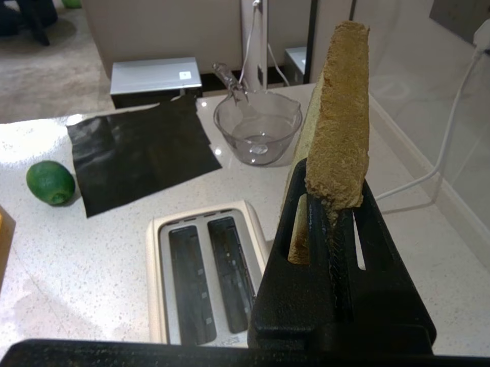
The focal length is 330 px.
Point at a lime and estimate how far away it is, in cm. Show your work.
Pixel: (50, 181)
Edges: (33, 165), (68, 200)
Size in pixels = √((68 − 33)² + (200 − 165)²) = 49 px
Actual size ≈ 8.0 cm
Depth = focal length × actual size ÷ size in pixels = 330 × 8.0 ÷ 49 = 53.9 cm
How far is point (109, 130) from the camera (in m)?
0.710
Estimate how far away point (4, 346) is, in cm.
41.6
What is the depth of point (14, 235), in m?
0.522
